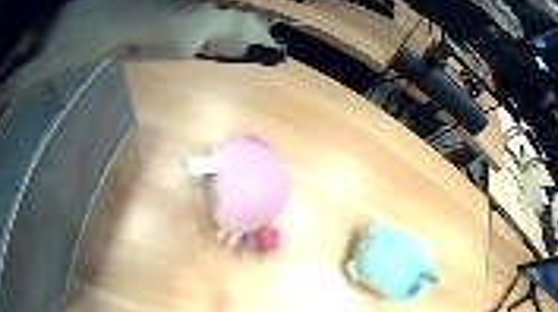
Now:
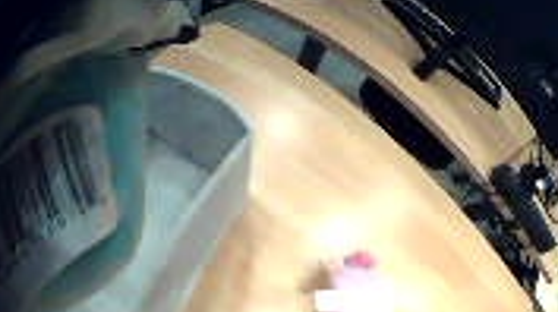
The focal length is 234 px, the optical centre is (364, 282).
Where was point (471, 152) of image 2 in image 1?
[363, 45]
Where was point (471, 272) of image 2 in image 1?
[395, 158]
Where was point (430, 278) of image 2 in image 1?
[343, 163]
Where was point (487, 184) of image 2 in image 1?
[388, 70]
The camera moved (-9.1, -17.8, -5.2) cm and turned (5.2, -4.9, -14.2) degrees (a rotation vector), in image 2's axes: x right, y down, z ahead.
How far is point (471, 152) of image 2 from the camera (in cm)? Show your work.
Same point in image 1: (363, 45)
Lens distortion: too large to triangulate
Depth by eye ≈ 47.5 cm
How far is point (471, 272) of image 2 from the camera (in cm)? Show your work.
Same point in image 1: (395, 158)
Lens distortion: too large to triangulate
Depth by eye ≈ 54.8 cm
